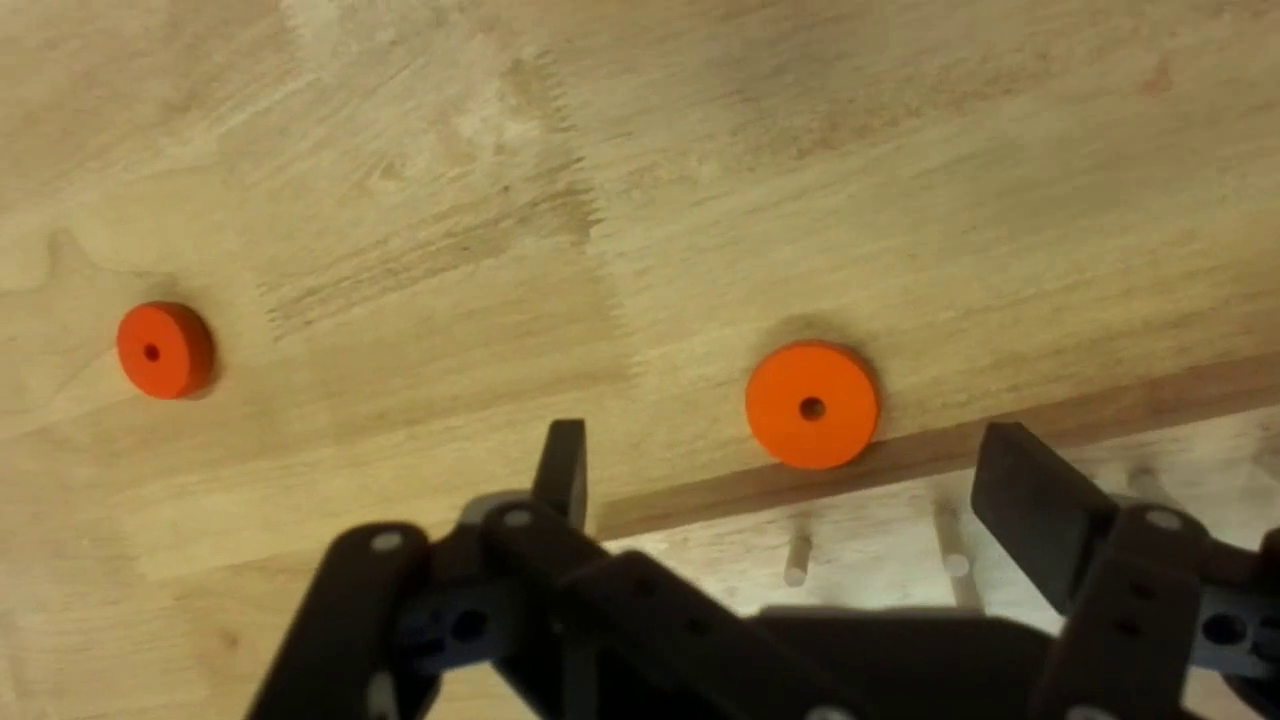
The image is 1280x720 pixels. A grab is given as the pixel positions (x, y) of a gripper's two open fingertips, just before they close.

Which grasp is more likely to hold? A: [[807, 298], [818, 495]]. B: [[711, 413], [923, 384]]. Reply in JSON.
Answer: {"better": "B", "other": "blocked"}

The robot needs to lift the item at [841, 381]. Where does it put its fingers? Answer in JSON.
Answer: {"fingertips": [[716, 400], [914, 399]]}

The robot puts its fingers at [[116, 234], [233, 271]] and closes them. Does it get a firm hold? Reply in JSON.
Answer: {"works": false, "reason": "misses"}

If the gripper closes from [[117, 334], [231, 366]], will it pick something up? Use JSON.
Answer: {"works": true}

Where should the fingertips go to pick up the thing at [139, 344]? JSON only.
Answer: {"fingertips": [[151, 275], [194, 421]]}

